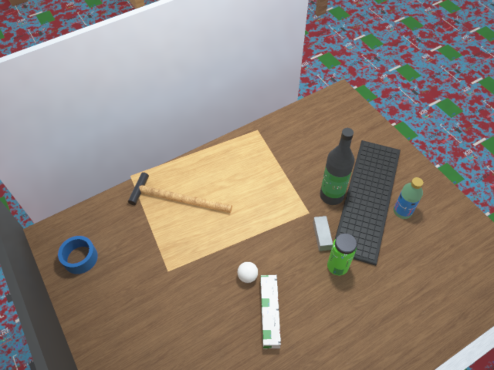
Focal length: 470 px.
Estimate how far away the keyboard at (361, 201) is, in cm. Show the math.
Physical span ~ 12.6 cm
Opposite edges: (346, 198), (387, 207)
Span in pixels = sqrt((387 - 346)**2 + (207 - 198)**2) = 42 px
Depth = focal length * physical span / span in pixels = 470 * 12.6 / 42 = 141.0 cm
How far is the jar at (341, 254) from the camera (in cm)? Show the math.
Physical span ~ 5.7 cm
Opposite edges: (331, 250), (352, 258)
Span in pixels = sqrt((352 - 331)**2 + (258 - 250)**2) = 22 px
Depth = focal length * physical span / span in pixels = 470 * 5.7 / 22 = 121.8 cm
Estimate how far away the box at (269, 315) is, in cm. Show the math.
Physical span ~ 19.1 cm
Opposite edges: (267, 275), (272, 348)
Span in pixels = sqrt((272 - 267)**2 + (348 - 275)**2) = 73 px
Depth = focal length * physical span / span in pixels = 470 * 19.1 / 73 = 123.0 cm
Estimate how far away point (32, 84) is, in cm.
139.9
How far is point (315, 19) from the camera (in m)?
3.214
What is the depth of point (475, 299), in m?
1.283
